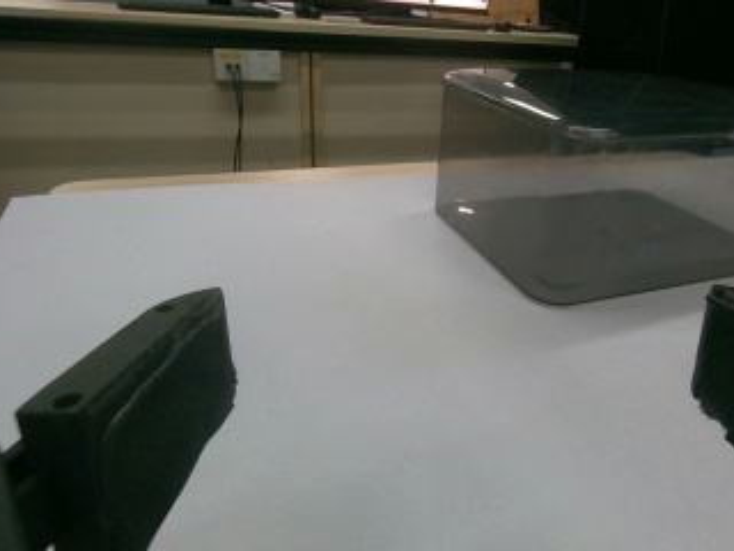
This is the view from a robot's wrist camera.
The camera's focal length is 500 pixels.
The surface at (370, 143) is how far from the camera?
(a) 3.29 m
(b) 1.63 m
(b) 1.63 m

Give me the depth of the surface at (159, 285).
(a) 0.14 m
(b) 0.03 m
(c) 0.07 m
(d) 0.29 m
(d) 0.29 m

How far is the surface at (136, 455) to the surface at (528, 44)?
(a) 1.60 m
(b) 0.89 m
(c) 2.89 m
(a) 1.60 m

